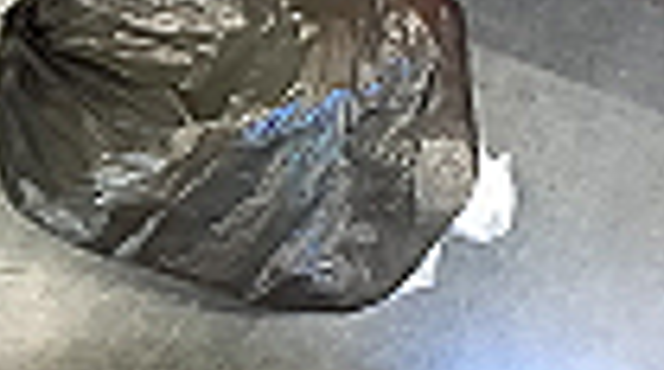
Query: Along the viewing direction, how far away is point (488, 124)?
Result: 723 millimetres
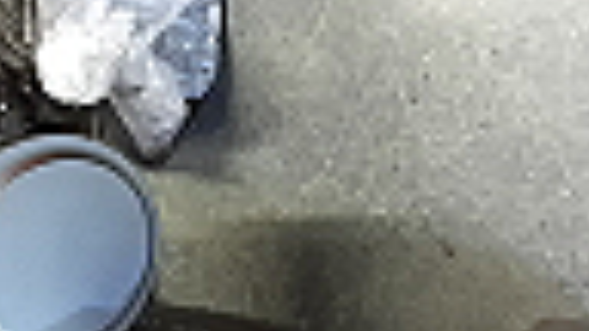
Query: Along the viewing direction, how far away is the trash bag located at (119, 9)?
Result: 509 millimetres
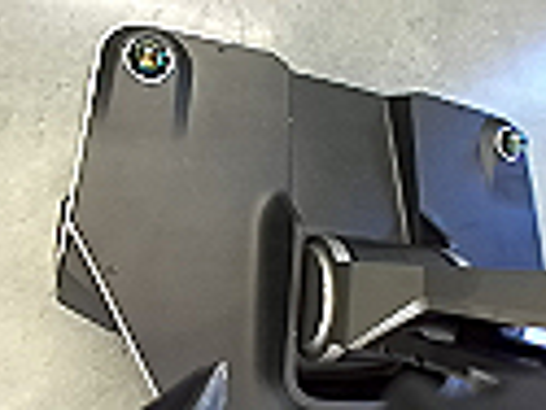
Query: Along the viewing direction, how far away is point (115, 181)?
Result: 410 millimetres
